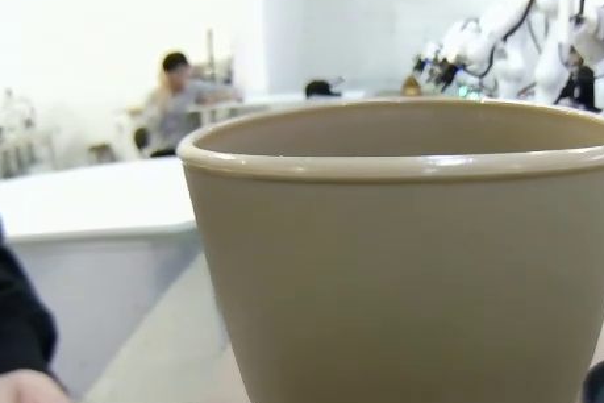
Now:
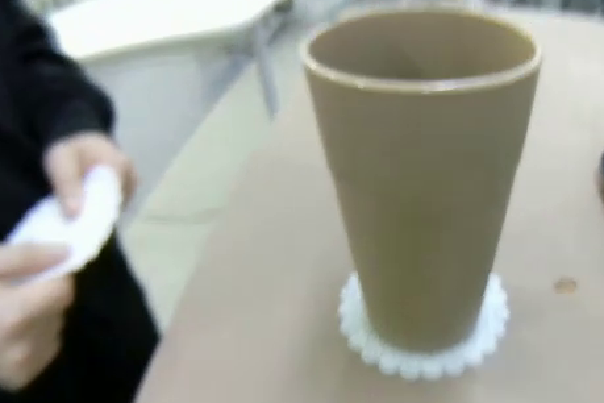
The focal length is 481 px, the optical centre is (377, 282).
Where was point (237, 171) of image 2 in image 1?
[185, 367]
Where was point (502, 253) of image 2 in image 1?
out of view
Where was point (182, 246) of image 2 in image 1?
out of view
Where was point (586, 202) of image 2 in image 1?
out of view
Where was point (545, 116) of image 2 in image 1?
hidden
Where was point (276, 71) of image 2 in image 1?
hidden
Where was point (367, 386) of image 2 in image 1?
out of view
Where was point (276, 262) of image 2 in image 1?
out of view
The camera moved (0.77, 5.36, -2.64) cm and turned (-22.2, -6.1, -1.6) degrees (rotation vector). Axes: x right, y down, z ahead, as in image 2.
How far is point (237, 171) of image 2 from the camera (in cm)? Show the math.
In image 1: (185, 367)
Lens distortion: too large to triangulate
Depth by eye ~ 179.3 cm
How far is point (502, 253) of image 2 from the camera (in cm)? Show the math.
In image 1: out of view, so can't triangulate
Depth by eye ~ 30.2 cm
